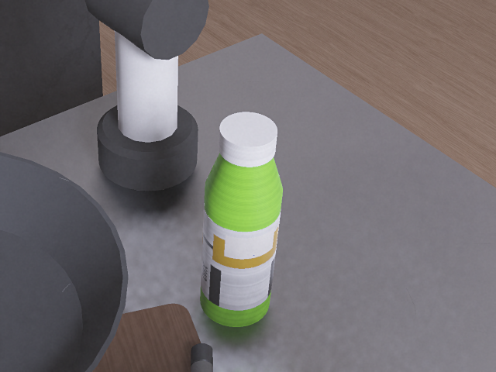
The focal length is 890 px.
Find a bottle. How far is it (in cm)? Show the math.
Location: (241, 222)
Endpoints: (203, 217), (279, 221)
Apparent span = √((279 − 203)² + (221 − 217)²) = 76 px
Actual span ≈ 4.2 cm
Distance = focal length × actual span / apparent span = 890 × 4.2 / 76 = 49.2 cm
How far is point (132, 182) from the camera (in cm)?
60.7
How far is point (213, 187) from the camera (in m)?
0.474
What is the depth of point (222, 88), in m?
0.717
